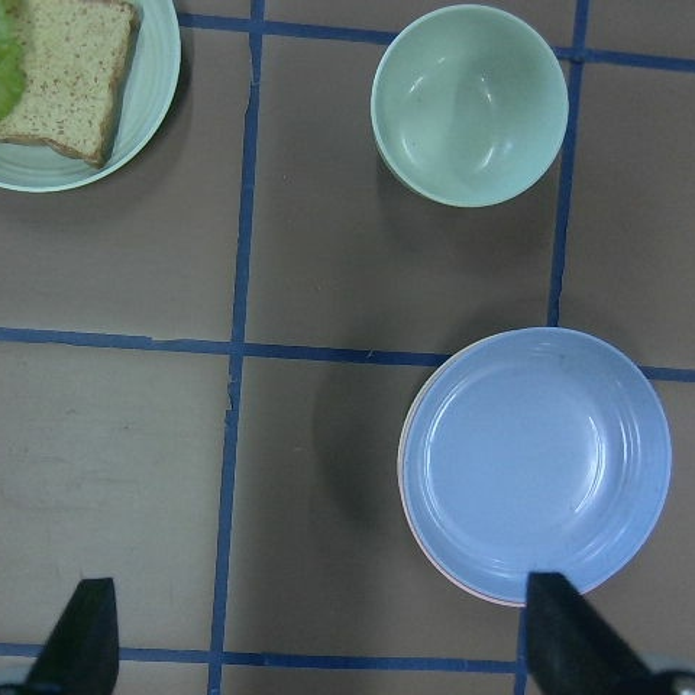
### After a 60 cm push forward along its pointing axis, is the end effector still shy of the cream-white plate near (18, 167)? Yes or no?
No.

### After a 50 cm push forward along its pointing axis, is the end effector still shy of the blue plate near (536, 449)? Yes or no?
No.

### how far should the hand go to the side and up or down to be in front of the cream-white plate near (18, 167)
Left by 19.2 cm and up by 15.1 cm.

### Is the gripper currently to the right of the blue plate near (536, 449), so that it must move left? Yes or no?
No.

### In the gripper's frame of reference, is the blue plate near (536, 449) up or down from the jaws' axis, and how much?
Down by 5.8 cm.

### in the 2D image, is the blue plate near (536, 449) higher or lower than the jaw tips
Higher.

